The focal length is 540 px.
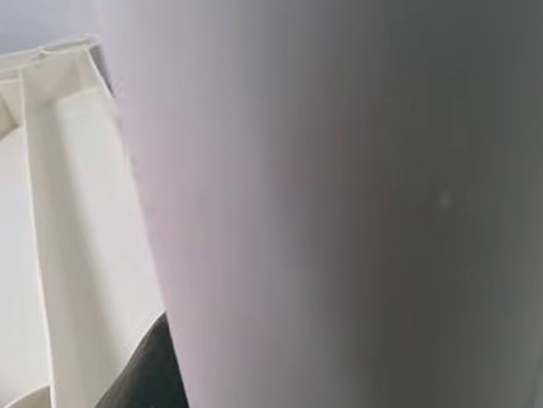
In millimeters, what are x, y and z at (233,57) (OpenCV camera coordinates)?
(-3, -11, 41)

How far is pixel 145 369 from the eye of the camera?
0.066 m

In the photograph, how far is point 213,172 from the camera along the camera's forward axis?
45mm

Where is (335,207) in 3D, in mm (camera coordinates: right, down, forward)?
(5, 0, 44)

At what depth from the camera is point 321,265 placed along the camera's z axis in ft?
0.152

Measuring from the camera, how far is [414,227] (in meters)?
0.045

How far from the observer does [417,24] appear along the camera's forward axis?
39 millimetres

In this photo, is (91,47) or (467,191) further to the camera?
(91,47)

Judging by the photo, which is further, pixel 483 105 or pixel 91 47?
pixel 91 47

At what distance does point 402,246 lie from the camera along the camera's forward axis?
0.149 ft

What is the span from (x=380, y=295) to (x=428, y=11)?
0.077ft

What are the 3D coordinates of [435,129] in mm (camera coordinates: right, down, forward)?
(13, -6, 42)

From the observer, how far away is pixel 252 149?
0.043m

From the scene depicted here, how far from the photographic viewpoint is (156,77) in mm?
44

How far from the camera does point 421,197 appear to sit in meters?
0.044
